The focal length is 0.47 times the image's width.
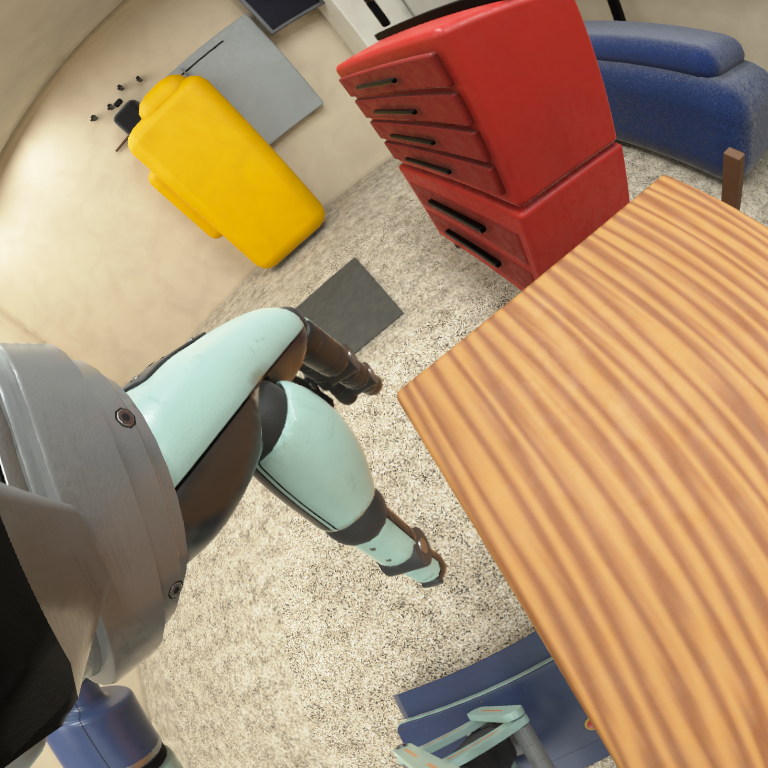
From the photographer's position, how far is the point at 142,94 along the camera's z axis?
1.887 m

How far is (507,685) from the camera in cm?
72.0

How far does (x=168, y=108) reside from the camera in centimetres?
180.0

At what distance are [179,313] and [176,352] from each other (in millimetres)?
4087

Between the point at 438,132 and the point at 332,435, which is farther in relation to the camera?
the point at 438,132

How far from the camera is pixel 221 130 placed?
210.4 centimetres

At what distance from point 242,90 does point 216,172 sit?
33.41 inches

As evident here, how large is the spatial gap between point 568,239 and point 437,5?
2962 millimetres

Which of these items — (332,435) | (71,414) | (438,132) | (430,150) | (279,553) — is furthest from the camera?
(279,553)

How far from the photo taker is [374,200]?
2866 millimetres

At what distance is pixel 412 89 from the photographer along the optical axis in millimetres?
843

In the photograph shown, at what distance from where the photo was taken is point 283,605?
145.0 cm

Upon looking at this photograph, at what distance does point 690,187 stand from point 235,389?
31.64 inches

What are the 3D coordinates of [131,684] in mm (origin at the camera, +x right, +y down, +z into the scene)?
(-1914, 2277, 1547)

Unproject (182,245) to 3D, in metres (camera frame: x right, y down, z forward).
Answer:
(-2.005, -1.378, 3.011)

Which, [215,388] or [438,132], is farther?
[438,132]

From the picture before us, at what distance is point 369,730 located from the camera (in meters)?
0.951

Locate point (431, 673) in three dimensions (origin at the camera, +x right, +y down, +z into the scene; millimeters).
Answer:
(171, 1044, 996)

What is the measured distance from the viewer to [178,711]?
4.503 ft

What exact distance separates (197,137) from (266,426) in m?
3.093

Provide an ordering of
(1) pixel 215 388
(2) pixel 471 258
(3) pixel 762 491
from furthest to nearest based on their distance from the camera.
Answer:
(2) pixel 471 258
(3) pixel 762 491
(1) pixel 215 388

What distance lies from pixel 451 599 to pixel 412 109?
1.674 metres

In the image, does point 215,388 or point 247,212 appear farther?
point 247,212
